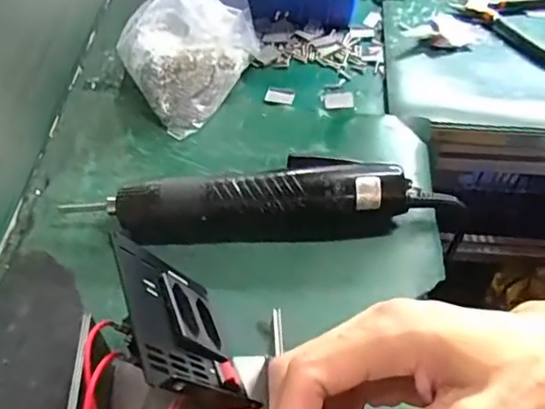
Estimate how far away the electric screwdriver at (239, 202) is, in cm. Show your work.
Edges: (62, 205), (466, 207)
Physical size parallel to the image plane ~ 27.8 cm
Size in the image = sqrt((466 - 62)**2 + (207 - 205)**2) = 404 px
Focal length ~ 550 px
Distance = focal length * physical size / size in the image = 550 * 27.8 / 404 = 37.8 cm
